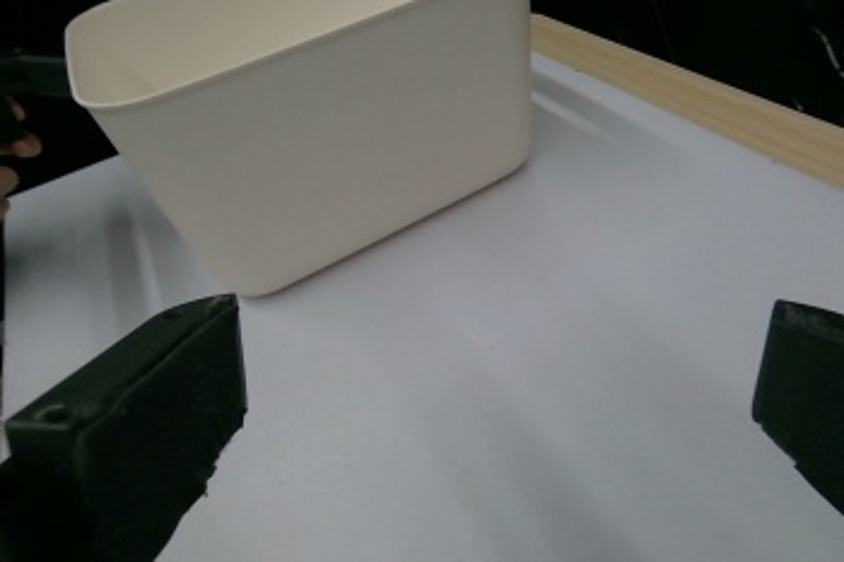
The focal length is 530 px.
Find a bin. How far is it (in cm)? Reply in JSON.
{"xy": [309, 129], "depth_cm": 27.7}
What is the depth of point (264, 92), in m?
0.25
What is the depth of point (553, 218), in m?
0.35
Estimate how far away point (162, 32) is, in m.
0.36
